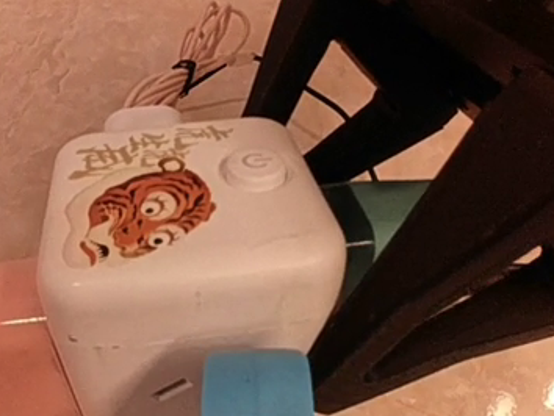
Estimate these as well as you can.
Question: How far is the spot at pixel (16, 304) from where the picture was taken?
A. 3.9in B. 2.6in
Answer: A. 3.9in

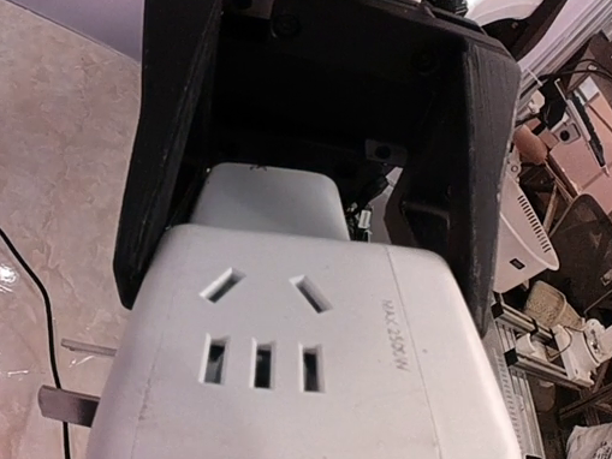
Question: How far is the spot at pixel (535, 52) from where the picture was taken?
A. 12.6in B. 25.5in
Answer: B. 25.5in

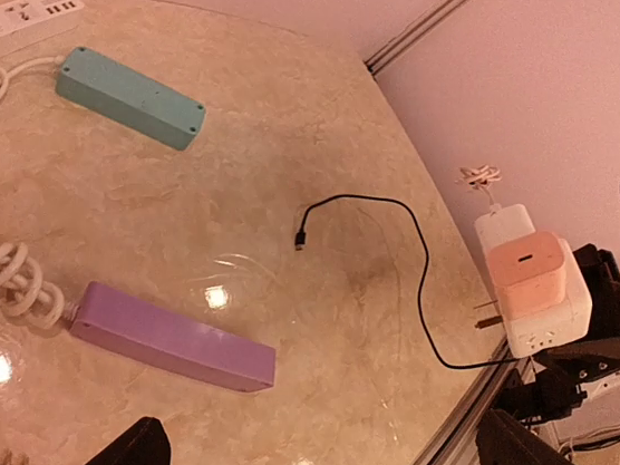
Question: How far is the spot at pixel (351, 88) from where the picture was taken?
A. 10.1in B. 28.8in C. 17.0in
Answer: B. 28.8in

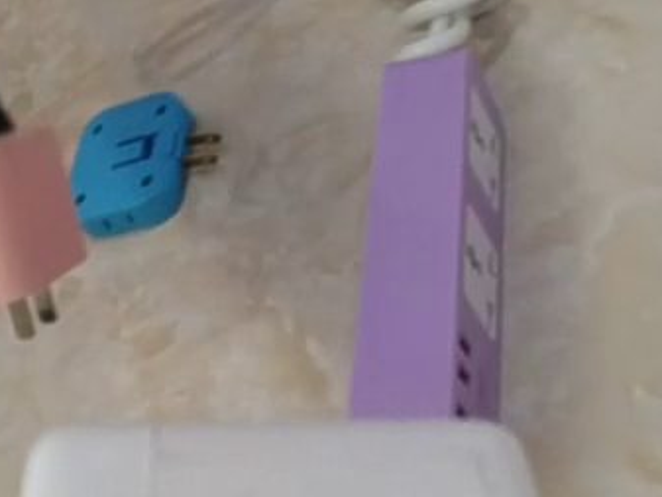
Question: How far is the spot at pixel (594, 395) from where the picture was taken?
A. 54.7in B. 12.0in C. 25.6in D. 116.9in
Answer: B. 12.0in

